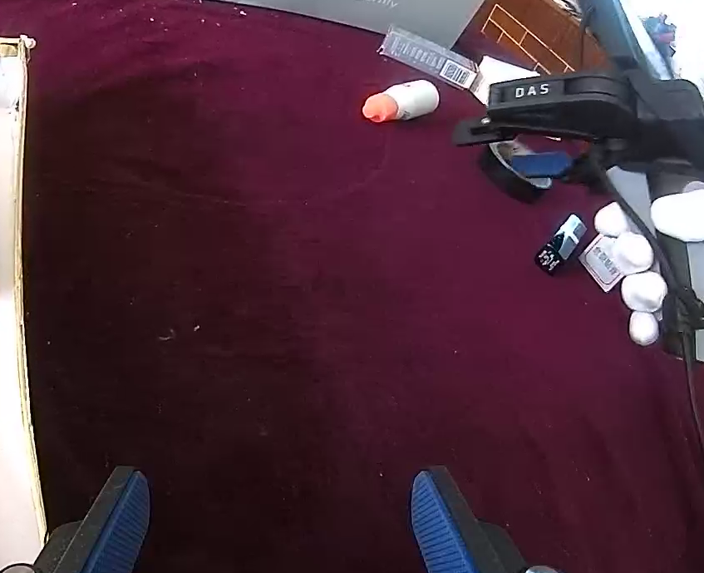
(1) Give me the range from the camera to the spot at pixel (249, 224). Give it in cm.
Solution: 23.2
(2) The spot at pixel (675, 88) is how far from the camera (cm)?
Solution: 19.3
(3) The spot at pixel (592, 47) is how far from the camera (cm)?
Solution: 101.2
